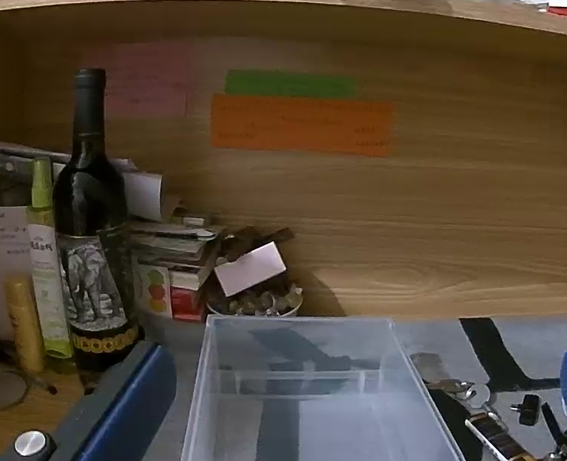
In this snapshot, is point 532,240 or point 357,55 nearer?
point 357,55

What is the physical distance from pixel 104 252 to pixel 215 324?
0.11m

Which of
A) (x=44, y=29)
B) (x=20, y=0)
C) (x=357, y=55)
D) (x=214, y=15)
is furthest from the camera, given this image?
(x=357, y=55)

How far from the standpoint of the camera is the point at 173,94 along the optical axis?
52.9 cm

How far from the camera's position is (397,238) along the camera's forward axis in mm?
563

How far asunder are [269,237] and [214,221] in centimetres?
8.6

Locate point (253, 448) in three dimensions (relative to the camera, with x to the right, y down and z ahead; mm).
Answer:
(-30, 173, 343)

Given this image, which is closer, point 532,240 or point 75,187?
point 75,187

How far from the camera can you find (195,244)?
45.7 centimetres

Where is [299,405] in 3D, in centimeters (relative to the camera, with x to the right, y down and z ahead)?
(1.0, 15.8, 40.0)

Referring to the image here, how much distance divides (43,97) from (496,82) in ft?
1.89

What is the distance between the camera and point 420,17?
1.017 ft

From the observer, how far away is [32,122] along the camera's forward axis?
0.54m

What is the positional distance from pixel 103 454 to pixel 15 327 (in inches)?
16.80

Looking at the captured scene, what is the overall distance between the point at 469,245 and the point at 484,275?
1.95 inches

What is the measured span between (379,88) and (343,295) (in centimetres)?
25.9

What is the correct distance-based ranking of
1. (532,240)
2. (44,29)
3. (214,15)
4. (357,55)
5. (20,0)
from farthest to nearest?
(532,240), (357,55), (44,29), (214,15), (20,0)

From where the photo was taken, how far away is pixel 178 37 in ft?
1.65

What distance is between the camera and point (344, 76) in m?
0.51

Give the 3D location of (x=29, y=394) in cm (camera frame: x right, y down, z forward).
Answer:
(-26.1, 16.2, 39.5)

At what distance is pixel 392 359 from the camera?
0.38 metres

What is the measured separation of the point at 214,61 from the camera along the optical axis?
0.52 meters

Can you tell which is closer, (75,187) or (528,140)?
(75,187)
